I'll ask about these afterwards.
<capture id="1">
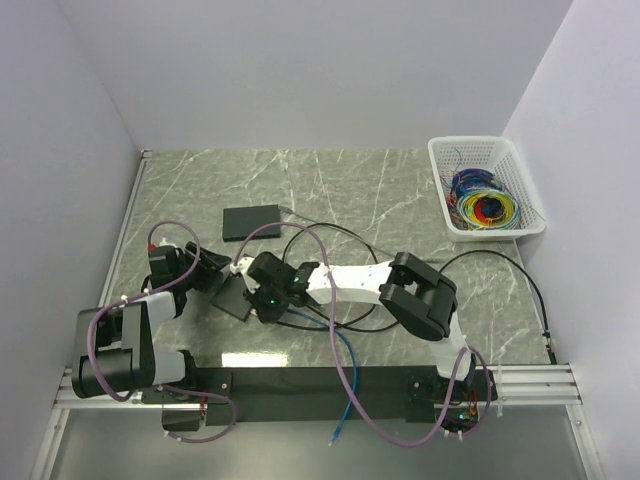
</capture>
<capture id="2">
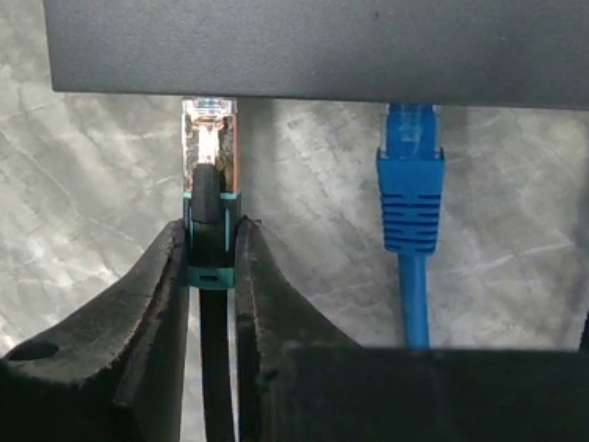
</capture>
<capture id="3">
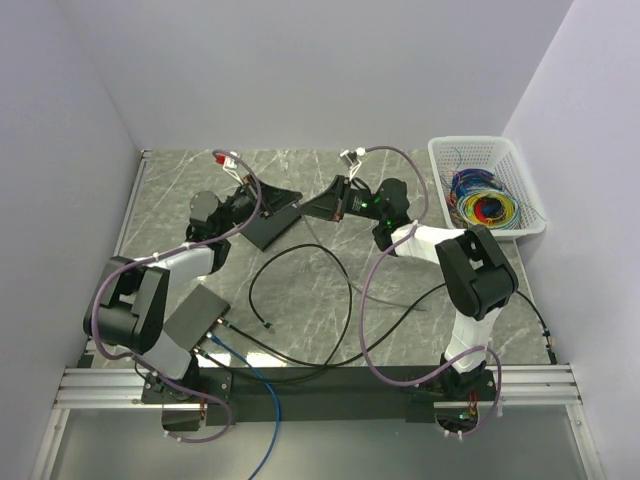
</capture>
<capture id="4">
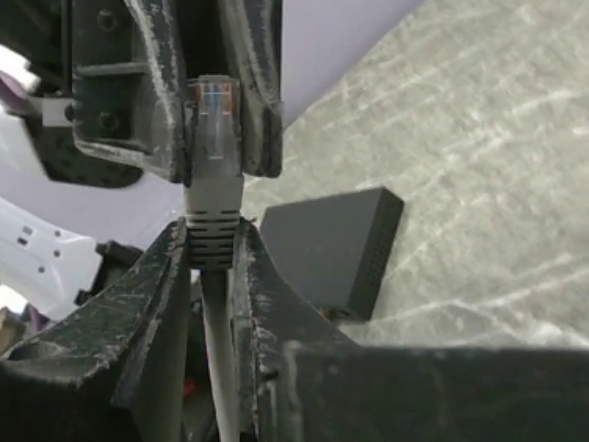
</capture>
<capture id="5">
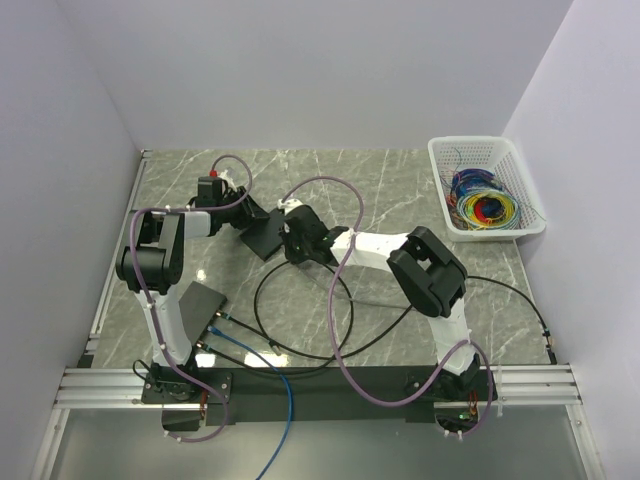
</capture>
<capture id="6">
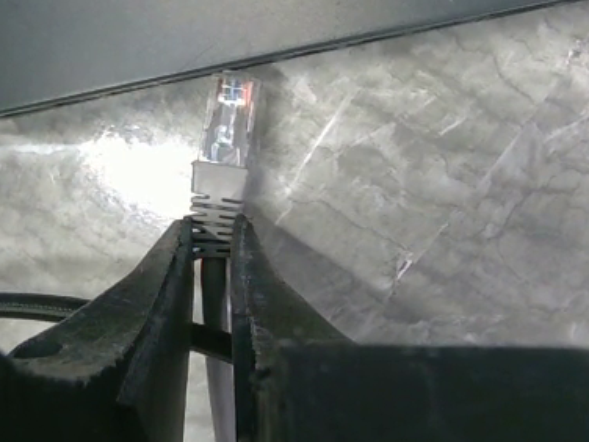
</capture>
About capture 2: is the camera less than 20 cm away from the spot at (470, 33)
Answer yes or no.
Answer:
yes
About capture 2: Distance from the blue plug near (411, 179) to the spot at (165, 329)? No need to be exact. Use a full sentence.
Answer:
The segment joining the spot at (165, 329) and the blue plug near (411, 179) has a length of 6 cm.
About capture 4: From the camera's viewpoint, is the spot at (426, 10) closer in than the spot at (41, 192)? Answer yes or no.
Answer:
yes
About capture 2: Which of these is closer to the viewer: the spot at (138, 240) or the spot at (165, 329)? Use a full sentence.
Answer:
Of the spot at (165, 329) and the spot at (138, 240), the one nearer the lens is the spot at (165, 329).
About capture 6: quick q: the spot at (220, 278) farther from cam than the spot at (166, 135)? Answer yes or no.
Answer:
no
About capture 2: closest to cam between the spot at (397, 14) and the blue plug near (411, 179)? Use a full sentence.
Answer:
In the comparison between the spot at (397, 14) and the blue plug near (411, 179), the closer to the camera is the spot at (397, 14).
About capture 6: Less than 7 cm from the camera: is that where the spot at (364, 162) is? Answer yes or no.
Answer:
no
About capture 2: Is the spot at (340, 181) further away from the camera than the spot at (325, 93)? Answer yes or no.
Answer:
yes
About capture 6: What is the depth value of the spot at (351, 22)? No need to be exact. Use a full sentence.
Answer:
The spot at (351, 22) appears at a camera distance of 13 cm.
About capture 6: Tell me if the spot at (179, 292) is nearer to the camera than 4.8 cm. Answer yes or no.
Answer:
no
